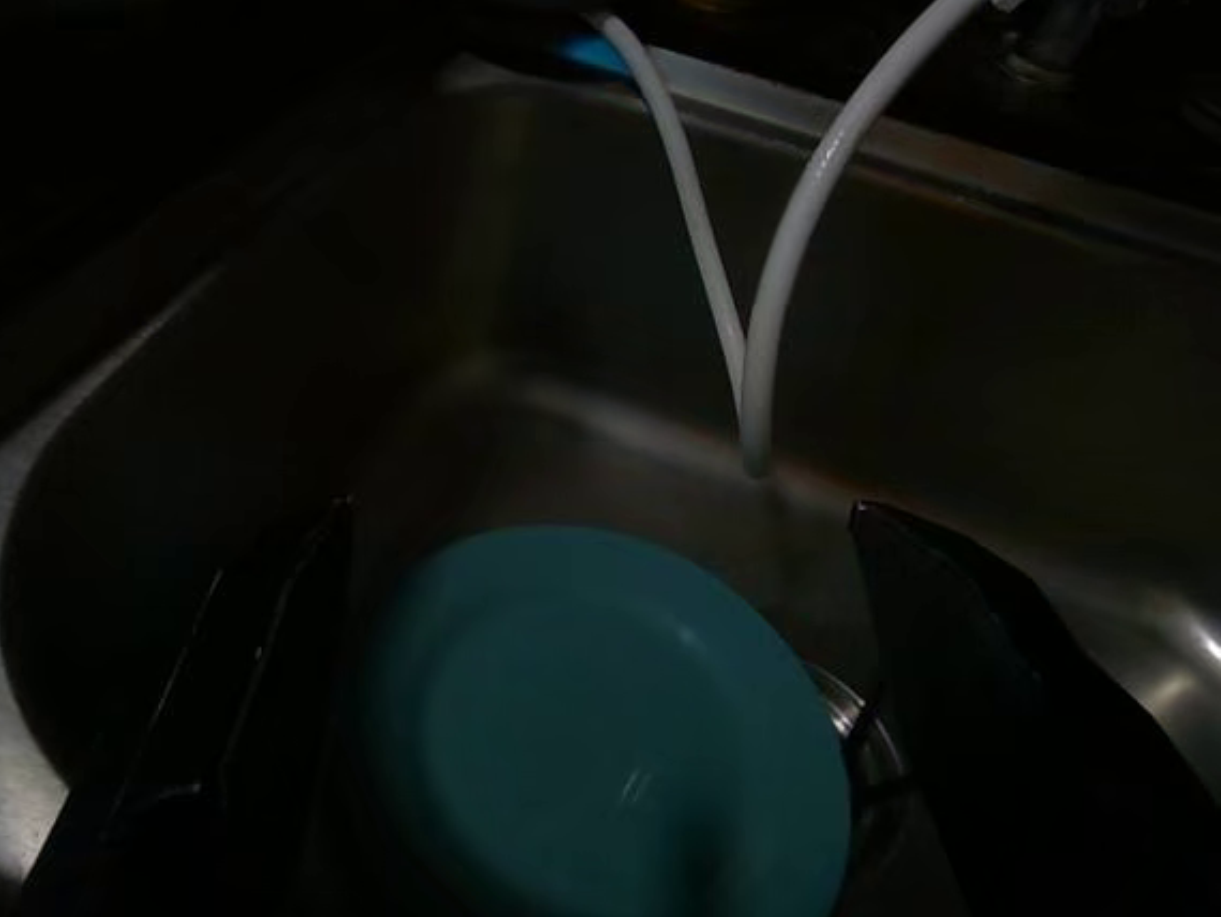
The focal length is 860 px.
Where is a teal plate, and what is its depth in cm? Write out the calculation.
Pixel: (594, 740)
Edge pixels: (360, 724), (830, 724)
Size in the image = 830 - 360 = 470 px
Actual size ≈ 21.5 cm
Depth = focal length × actual size / size in the image = 860 × 21.5 / 470 = 39.3 cm
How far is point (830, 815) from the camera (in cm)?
37.5
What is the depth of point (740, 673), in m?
0.412
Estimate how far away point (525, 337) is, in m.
0.467
